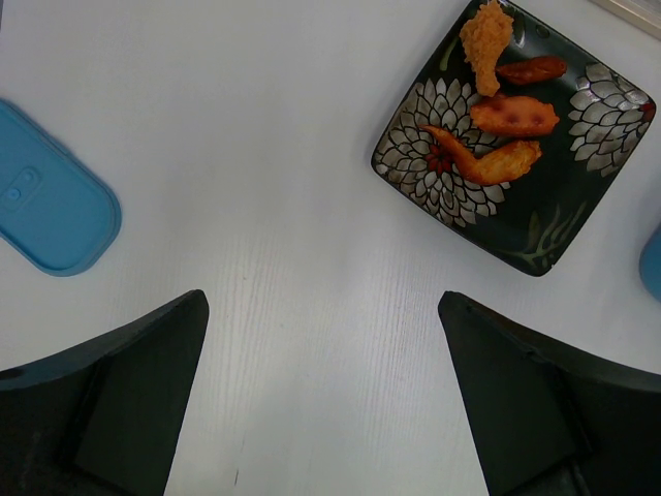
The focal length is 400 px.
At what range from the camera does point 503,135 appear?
0.35 meters

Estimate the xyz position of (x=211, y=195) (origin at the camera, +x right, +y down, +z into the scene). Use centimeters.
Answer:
(-11.4, -5.3, 37.9)

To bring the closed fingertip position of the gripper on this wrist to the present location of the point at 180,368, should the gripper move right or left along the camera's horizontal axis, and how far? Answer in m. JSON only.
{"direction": "left", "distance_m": 0.045}

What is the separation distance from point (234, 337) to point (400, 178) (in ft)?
0.70

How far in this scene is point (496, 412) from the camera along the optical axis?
0.342 feet

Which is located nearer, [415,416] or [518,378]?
[518,378]

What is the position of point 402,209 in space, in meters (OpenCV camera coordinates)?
(0.066, -0.040, 0.378)

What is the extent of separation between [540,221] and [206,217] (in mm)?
310

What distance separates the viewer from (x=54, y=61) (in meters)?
0.38

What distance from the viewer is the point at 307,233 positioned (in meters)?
0.38

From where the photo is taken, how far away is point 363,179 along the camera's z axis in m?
0.38

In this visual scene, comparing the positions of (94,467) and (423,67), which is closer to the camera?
(94,467)

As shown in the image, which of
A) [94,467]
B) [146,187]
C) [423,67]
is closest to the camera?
[94,467]

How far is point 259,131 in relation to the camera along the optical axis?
0.38 m

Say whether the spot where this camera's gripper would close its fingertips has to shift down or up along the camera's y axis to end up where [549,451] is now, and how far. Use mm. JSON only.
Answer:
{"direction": "down", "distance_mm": 21}

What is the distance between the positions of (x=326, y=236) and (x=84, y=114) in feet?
0.84

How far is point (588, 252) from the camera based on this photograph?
0.38m

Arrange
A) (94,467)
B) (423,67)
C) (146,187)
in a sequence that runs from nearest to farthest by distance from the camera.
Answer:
(94,467) < (423,67) < (146,187)

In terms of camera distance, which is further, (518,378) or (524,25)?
(524,25)

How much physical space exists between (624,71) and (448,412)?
358 millimetres

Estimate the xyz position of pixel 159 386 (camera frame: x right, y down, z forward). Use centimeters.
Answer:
(-4.6, 3.6, 10.8)

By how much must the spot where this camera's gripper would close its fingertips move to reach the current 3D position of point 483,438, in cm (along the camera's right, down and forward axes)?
(4.5, 3.4, -3.6)

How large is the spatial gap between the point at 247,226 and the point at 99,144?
0.16 meters

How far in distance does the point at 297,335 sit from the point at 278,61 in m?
0.26

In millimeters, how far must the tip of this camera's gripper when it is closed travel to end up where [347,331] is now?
241

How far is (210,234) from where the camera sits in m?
0.38

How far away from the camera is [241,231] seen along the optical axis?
38.0 centimetres
